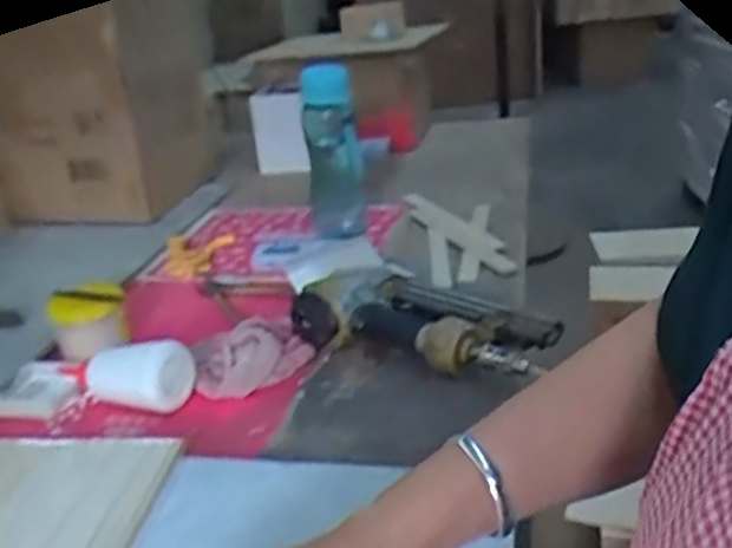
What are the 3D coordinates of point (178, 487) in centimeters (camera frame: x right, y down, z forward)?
(-14.2, 16.2, 59.2)

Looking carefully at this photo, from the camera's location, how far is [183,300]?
1.050 metres

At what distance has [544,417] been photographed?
0.430 meters

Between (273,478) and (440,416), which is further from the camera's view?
(440,416)

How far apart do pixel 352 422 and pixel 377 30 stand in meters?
1.033

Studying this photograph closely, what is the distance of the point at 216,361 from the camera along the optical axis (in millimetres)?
792

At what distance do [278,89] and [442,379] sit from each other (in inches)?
39.15

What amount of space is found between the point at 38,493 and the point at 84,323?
0.271 metres

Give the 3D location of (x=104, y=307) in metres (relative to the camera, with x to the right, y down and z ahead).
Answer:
(-0.284, 0.037, 0.847)

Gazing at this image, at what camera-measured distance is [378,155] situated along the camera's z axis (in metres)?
1.499

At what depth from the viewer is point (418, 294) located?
867 mm

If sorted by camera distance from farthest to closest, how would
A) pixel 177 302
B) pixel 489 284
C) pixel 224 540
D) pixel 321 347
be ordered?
pixel 177 302, pixel 489 284, pixel 321 347, pixel 224 540

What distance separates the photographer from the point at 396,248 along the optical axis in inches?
41.87

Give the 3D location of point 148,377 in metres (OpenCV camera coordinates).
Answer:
(-0.197, 0.093, 0.704)

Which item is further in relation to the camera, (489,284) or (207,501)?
(489,284)

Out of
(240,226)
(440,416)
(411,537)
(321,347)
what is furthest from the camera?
(240,226)

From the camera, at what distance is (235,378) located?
29.97 inches

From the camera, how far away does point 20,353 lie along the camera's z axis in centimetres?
93.2

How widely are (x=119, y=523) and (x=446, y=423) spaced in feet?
0.887

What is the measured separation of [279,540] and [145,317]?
0.503 meters

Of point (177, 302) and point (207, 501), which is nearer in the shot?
point (207, 501)

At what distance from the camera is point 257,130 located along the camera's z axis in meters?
1.481

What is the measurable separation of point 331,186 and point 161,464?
591 millimetres
